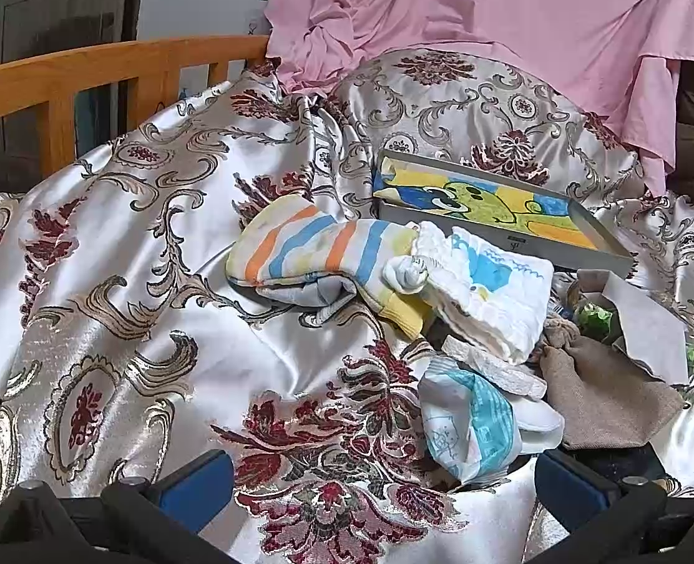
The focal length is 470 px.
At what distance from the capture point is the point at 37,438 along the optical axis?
7.41 inches

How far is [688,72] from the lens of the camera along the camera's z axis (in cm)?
78.0

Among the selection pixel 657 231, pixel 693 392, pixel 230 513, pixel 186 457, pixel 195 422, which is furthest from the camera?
pixel 657 231

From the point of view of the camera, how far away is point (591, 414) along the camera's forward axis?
0.296 m

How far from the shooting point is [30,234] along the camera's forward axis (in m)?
0.311

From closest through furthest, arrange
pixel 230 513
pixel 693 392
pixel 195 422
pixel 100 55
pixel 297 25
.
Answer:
1. pixel 230 513
2. pixel 195 422
3. pixel 693 392
4. pixel 100 55
5. pixel 297 25

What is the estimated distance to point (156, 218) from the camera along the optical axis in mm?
367

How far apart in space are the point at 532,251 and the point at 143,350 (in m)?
0.459

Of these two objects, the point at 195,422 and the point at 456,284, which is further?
the point at 456,284

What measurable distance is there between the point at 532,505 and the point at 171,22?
5.501 feet

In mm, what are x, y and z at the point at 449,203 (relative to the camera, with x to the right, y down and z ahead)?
(149, -119, 680)

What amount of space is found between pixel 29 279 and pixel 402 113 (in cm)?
68.1

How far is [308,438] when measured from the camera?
10.49 inches

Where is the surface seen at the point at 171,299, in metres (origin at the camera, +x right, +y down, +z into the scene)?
(-0.121, 0.009, 0.308)

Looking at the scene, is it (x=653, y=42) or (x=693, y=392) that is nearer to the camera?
(x=693, y=392)

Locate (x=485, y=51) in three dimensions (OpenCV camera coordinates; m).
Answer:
(0.299, -0.535, 0.942)

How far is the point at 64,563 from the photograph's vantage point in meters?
0.054

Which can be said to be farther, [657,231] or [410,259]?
[657,231]

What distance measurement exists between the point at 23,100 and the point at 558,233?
74.9 centimetres

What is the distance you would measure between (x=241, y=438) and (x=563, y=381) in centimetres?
23.8

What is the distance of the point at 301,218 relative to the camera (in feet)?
1.352

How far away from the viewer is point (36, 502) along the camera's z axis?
73 millimetres

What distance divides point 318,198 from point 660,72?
84.7 centimetres
